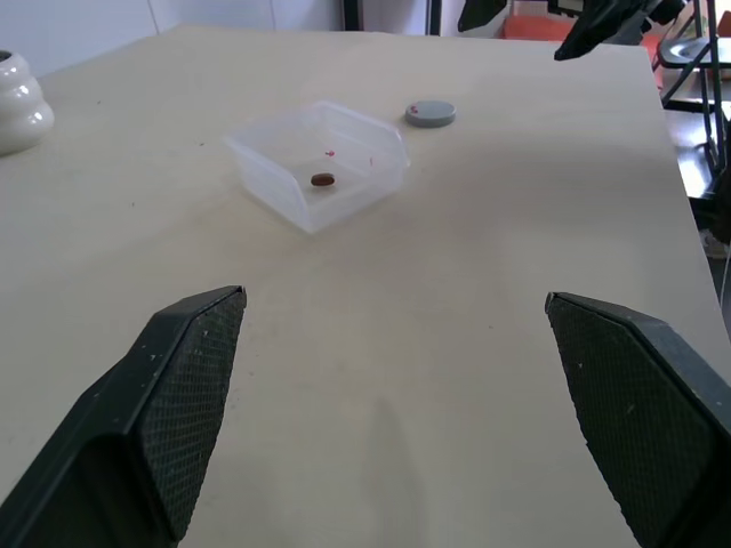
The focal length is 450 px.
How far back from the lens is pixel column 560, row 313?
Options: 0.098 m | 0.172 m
0.098 m

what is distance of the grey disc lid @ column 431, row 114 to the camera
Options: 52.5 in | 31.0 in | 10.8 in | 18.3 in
18.3 in

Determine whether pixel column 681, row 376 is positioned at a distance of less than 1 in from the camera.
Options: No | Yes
No

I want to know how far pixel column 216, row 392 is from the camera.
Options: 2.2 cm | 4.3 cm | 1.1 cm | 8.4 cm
8.4 cm

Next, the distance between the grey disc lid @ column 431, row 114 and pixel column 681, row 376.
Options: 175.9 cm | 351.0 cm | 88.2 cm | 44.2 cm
44.2 cm

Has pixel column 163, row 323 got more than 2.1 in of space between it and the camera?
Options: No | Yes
Yes

